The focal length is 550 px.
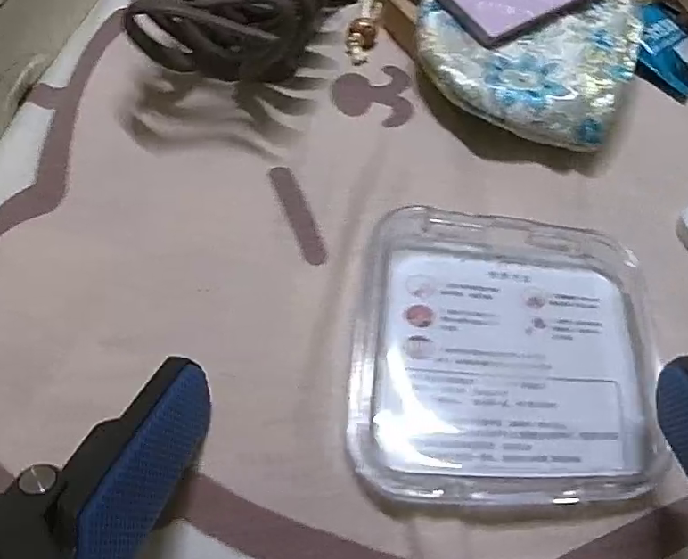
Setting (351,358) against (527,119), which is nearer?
(351,358)

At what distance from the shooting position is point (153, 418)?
9.5 centimetres

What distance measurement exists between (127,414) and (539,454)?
0.285ft

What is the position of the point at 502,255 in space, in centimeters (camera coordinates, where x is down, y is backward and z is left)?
(-0.6, -14.5, -4.3)

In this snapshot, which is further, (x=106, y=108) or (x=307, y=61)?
(x=307, y=61)

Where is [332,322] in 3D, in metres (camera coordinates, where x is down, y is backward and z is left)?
(0.010, -0.133, 0.003)

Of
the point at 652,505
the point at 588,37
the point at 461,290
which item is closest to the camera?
the point at 652,505

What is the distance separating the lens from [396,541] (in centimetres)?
10.4

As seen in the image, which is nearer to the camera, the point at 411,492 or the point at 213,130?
the point at 411,492

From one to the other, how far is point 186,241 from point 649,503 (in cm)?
13.4

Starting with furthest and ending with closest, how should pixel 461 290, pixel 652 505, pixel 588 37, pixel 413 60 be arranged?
pixel 413 60 > pixel 588 37 > pixel 461 290 > pixel 652 505

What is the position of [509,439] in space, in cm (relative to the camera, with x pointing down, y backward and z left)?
(3.7, -11.6, -3.6)

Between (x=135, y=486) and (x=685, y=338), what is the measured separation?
139mm

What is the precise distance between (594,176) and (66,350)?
16.5cm

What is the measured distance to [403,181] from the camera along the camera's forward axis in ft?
0.522

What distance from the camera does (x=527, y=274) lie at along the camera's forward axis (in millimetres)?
142

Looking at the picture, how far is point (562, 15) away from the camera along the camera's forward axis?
0.176m

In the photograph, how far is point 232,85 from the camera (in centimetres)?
18.4

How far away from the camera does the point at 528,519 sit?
0.106 m

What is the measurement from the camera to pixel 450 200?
0.155 metres

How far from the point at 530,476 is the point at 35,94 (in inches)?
8.02

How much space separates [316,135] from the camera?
0.557 feet

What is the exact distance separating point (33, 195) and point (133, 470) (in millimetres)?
101
